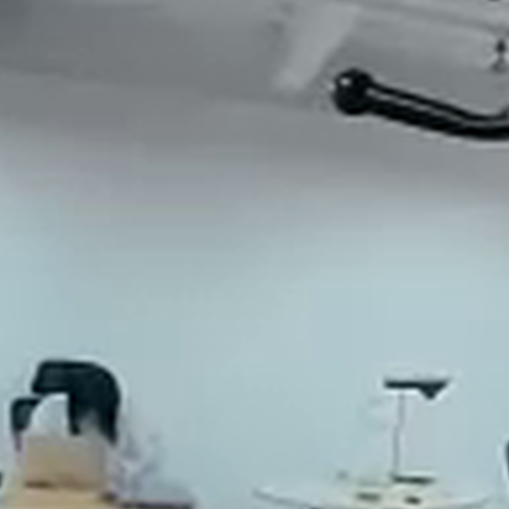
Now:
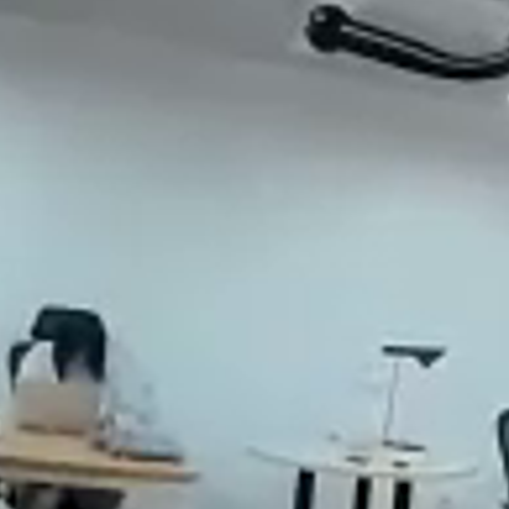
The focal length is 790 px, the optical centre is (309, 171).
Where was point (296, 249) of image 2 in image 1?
[293, 288]
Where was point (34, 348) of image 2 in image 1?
[40, 404]
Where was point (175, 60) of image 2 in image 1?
[162, 106]
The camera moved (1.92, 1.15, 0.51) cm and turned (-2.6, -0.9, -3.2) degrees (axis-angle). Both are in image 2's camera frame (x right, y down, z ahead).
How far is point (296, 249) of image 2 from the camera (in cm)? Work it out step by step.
Same point in image 1: (293, 288)
Lens distortion: small
Without the rotation = (293, 288) rotated by (2.6, 0.9, 3.2) degrees = (300, 251)
Disparity in x = 300 - 296 = 4 px, too small to triangulate
Depth: about 383.6 cm
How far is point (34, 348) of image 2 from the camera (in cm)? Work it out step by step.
Same point in image 1: (40, 404)
Lens distortion: too large to triangulate
Depth: about 327.0 cm
